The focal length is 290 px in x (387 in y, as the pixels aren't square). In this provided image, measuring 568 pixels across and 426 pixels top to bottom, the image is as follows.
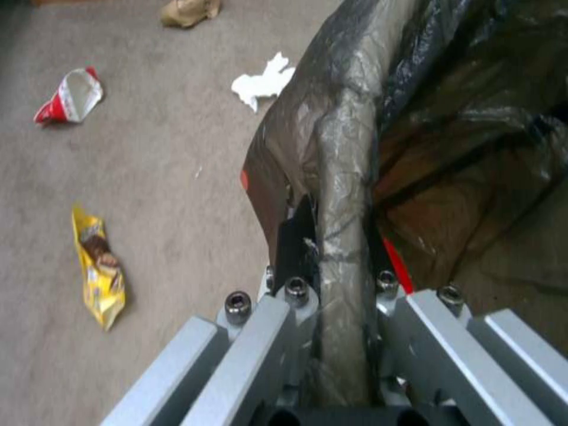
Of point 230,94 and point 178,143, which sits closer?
point 178,143

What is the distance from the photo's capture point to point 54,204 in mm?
595

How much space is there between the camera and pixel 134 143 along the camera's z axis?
0.68 meters

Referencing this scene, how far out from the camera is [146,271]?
1.777ft

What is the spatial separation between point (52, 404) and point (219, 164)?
1.409 feet

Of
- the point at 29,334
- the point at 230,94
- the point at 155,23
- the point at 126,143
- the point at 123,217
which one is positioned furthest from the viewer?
the point at 155,23

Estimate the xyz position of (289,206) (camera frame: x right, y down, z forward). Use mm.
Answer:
(3, -4, 147)

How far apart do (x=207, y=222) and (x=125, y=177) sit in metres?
0.21

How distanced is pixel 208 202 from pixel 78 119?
376 mm

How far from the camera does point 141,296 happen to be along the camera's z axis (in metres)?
0.52

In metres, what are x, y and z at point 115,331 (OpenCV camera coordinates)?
(-0.283, 0.147, 0.491)

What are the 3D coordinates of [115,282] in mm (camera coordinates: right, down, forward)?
(-293, 87, 508)

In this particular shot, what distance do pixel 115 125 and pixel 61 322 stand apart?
37.0 centimetres

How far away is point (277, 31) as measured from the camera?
0.92 metres

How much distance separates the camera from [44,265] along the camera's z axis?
1.760ft

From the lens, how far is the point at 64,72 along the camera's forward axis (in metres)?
0.78

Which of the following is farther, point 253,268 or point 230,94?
point 230,94

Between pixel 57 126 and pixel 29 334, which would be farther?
pixel 57 126

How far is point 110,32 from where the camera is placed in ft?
2.86

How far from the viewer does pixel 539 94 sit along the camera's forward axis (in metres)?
0.20

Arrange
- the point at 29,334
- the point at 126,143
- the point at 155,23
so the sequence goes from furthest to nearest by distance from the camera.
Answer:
1. the point at 155,23
2. the point at 126,143
3. the point at 29,334

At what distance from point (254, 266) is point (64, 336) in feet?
1.08

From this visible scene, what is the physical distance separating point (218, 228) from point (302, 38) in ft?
1.87
